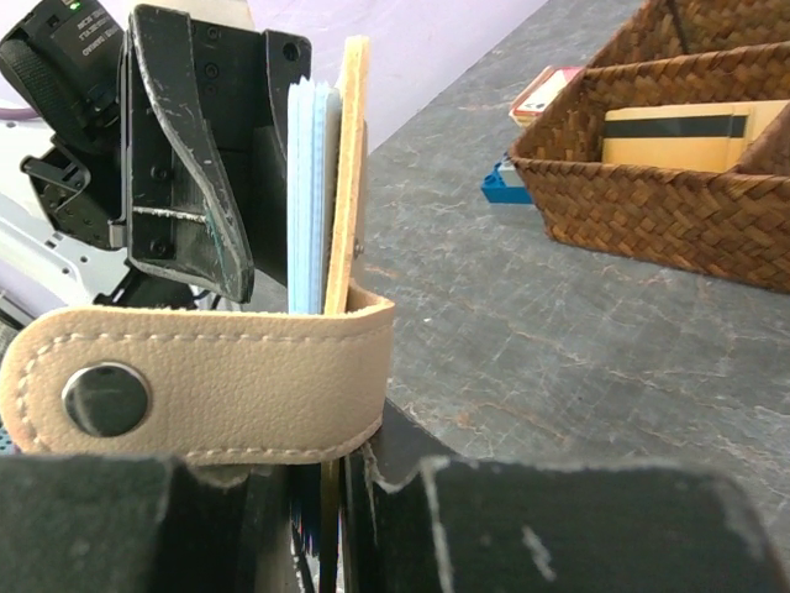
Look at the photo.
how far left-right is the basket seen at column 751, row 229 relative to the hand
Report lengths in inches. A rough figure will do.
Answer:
With respect to the gripper tips, the lateral displacement of the basket seen at column 751, row 229 is 8 in to the right.
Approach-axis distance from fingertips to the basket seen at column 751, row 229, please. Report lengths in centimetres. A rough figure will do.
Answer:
In the pointing direction, the distance still to close between the jaws and the basket seen at column 751, row 229 is 10 cm.
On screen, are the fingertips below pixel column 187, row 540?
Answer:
No.
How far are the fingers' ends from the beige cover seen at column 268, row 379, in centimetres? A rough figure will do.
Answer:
The separation between the fingertips and the beige cover seen at column 268, row 379 measures 8 cm.
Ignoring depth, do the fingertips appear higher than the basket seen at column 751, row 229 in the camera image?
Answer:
No.
